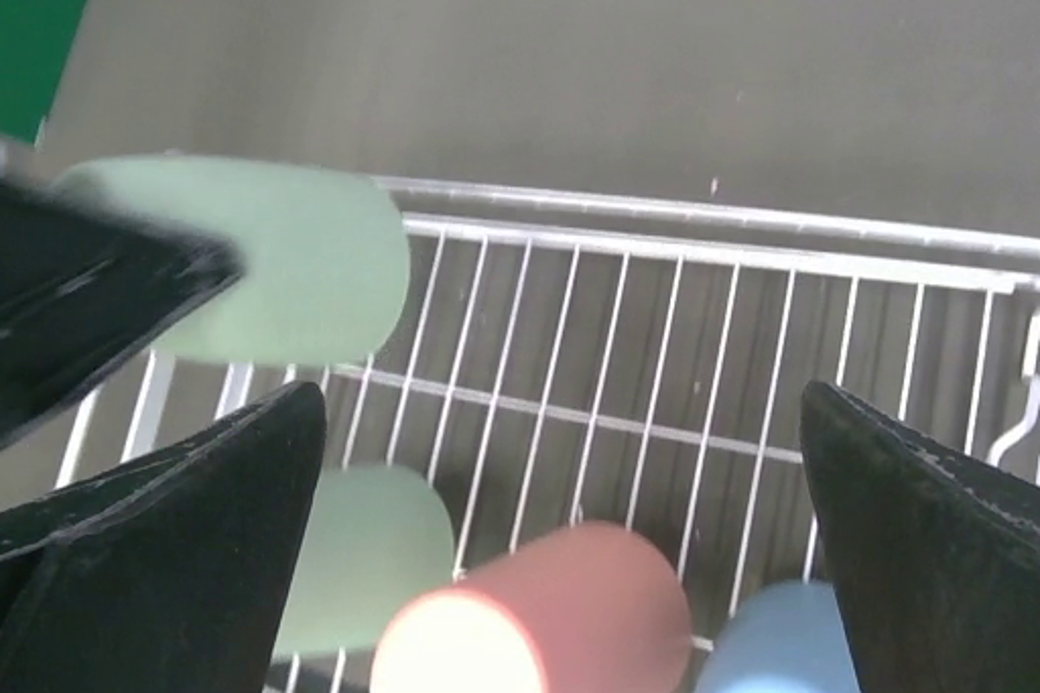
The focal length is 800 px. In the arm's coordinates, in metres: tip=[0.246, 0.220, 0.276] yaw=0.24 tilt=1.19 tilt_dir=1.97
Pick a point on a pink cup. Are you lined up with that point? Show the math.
Pink cup: pixel (521, 665)
Spot straight below the gripper: (762, 477)
Offset right in the picture ≈ -0.048 m
Offset up in the picture ≈ -0.062 m
Picture right, in the arm's axes = (cos(yaw), sin(yaw)) = (cos(0.24), sin(0.24)) = (0.971, 0.238)
Picture up, in the arm's axes = (-sin(yaw), cos(yaw)) = (-0.238, 0.971)
Move = offset right * picture right + offset up * picture up = -0.048 * (0.971, 0.238) + (-0.062) * (-0.238, 0.971) = (-0.032, -0.072) m
New position = tip + move = (0.246, 0.220) + (-0.032, -0.072) = (0.214, 0.148) m
Distance to move = sqrt((-0.032)^2 + (-0.072)^2) = 0.079 m
Lined up (within 0.02 m)? 0.079 >= 0.02, so no
